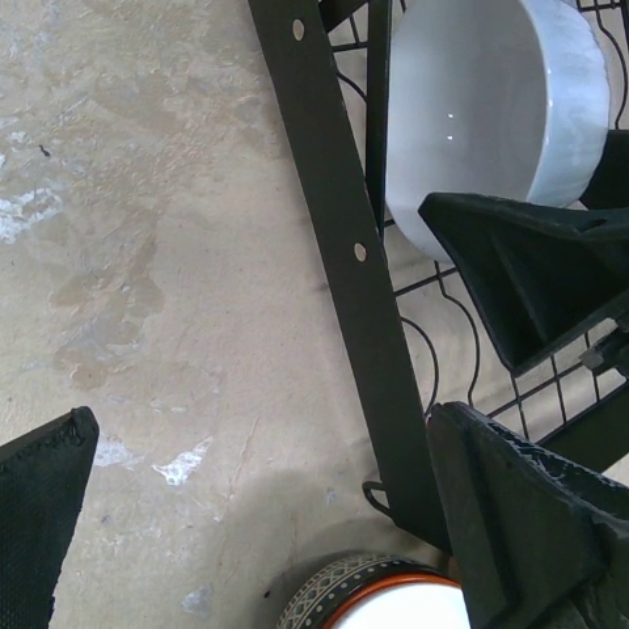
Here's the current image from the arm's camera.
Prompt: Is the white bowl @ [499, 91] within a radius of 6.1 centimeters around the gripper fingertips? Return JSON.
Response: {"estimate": false}

